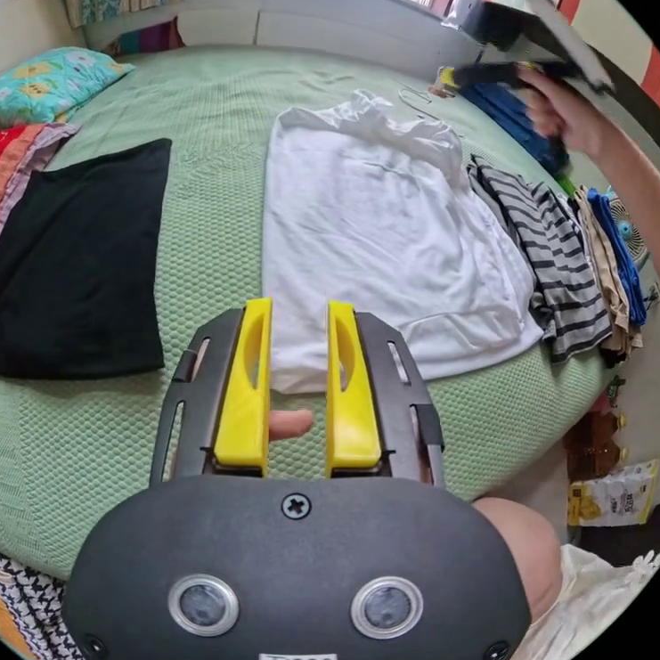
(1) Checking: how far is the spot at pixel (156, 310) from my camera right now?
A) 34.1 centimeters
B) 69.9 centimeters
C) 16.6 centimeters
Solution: C
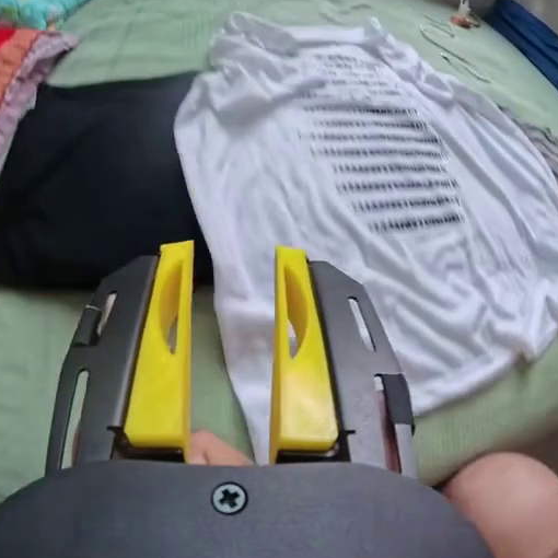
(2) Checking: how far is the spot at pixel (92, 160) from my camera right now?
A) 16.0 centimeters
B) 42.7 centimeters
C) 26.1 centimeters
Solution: C
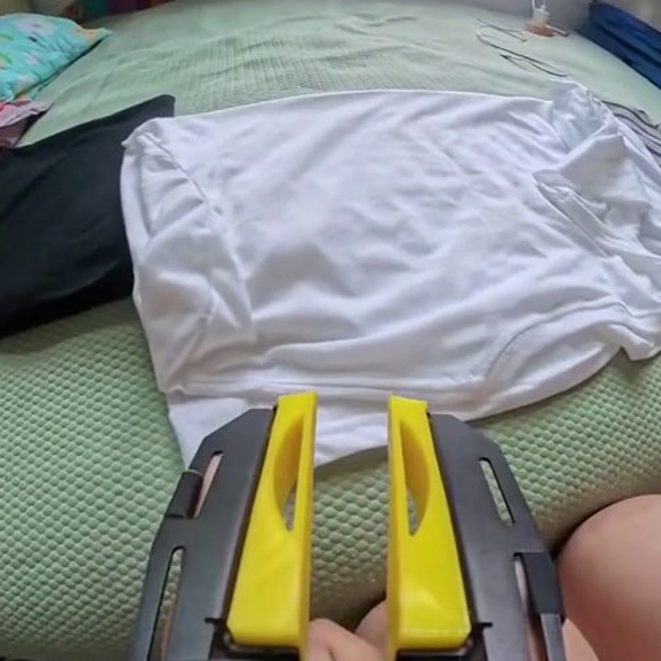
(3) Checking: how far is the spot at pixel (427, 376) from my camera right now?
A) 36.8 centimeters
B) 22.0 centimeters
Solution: B
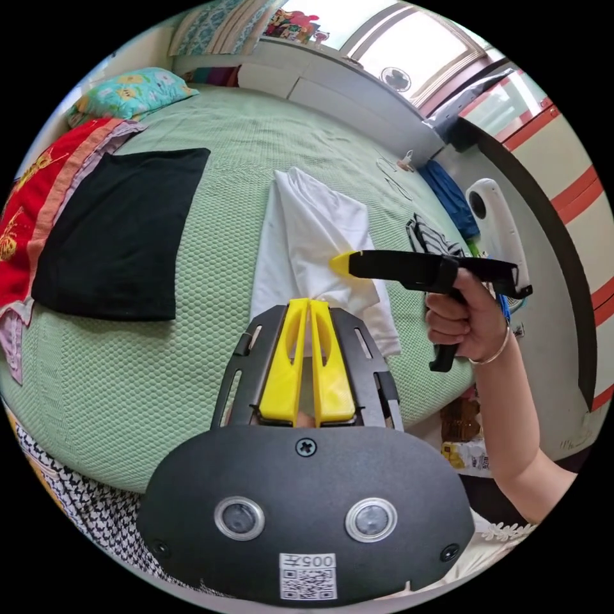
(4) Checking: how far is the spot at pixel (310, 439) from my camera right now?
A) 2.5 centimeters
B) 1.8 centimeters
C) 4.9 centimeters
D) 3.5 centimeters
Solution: C
